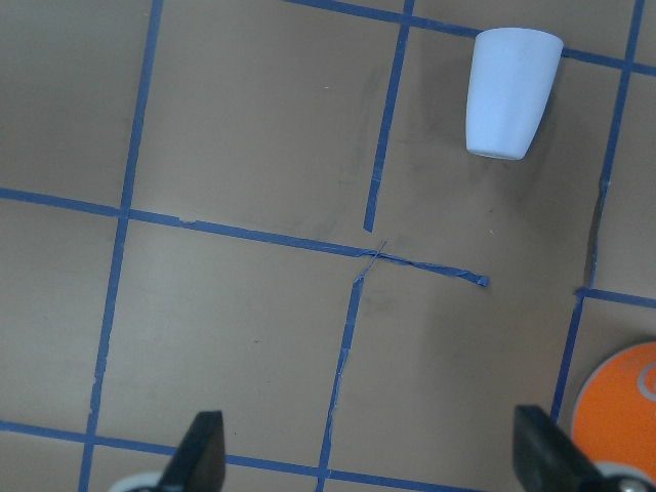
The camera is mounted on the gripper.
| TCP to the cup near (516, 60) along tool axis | 0.287 m |
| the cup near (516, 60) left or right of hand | Right |
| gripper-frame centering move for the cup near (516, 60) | 0.151 m to the right and 0.196 m up |
